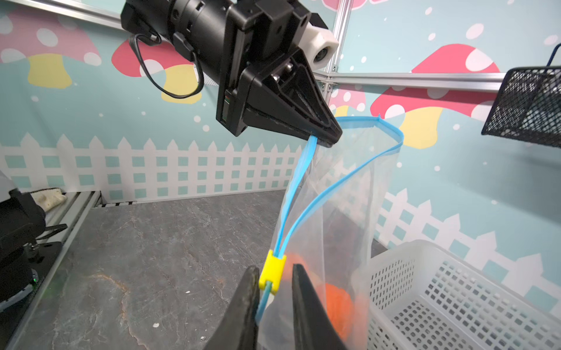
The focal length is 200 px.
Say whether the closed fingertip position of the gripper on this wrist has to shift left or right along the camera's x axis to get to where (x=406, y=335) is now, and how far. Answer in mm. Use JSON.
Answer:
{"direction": "right", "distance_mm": 223}

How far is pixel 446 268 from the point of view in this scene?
1.270 feet

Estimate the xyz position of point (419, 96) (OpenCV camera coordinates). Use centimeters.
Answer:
(38.0, -17.5, 51.7)

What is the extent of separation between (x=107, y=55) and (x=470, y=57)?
2.751 ft

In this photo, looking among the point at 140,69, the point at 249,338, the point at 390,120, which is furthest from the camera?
the point at 390,120

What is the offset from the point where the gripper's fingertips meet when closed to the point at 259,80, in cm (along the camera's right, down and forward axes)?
(-1.0, -10.6, 4.0)

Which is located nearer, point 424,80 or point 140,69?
point 424,80

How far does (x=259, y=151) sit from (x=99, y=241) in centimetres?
50.5

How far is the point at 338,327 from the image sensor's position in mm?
207

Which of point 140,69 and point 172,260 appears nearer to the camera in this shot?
point 172,260

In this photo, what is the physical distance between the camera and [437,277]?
1.297 ft

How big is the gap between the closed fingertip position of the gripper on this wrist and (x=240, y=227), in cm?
45.1

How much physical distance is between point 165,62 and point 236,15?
0.531 m

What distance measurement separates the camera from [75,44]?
1.458ft

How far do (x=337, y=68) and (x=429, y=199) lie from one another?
0.526 m

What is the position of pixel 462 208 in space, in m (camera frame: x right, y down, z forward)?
(0.422, 0.087, 0.443)

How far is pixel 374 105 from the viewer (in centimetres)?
62.7

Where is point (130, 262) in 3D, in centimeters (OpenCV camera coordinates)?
(-28.0, 17.1, 37.7)

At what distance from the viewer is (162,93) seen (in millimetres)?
548

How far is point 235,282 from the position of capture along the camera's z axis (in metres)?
0.376

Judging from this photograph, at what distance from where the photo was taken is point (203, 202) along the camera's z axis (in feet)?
1.965

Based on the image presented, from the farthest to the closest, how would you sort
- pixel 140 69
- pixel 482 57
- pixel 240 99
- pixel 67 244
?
pixel 140 69 → pixel 482 57 → pixel 67 244 → pixel 240 99

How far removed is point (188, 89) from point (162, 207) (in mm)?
323

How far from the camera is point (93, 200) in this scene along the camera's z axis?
1.700 feet

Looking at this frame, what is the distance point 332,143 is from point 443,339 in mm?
427

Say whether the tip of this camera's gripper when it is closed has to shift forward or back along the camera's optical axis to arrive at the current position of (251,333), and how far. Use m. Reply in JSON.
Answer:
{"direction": "back", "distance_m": 0.023}

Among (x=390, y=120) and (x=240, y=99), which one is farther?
(x=390, y=120)
